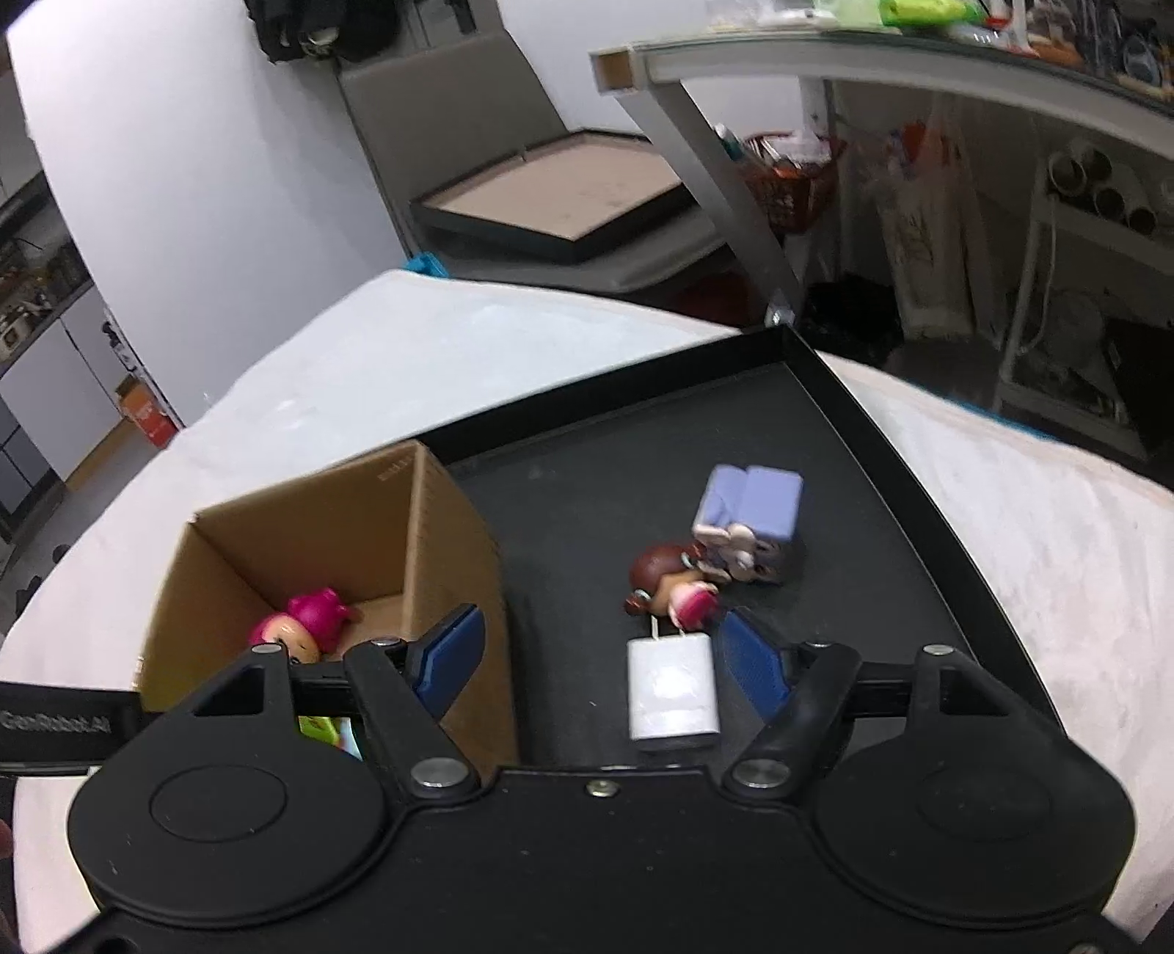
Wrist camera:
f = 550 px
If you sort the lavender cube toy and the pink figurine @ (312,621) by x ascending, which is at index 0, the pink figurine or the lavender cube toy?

the pink figurine

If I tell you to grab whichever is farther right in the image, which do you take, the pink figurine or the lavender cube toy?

the lavender cube toy

